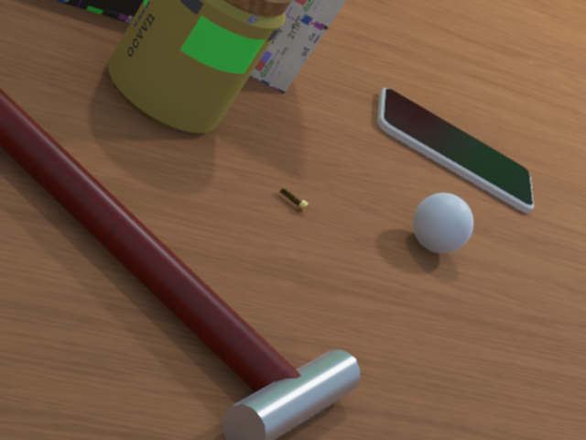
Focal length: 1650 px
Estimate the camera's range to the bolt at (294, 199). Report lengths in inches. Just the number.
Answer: 43.8
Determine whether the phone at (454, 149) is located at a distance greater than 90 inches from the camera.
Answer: No.
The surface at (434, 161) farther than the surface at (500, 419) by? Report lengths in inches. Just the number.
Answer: 10.0
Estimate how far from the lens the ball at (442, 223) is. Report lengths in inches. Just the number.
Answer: 45.1
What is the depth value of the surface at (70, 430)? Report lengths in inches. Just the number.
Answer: 31.9
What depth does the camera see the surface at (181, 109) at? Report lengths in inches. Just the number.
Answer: 42.8
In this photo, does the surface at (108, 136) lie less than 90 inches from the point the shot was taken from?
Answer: Yes.
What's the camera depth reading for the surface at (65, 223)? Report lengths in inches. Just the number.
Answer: 37.3
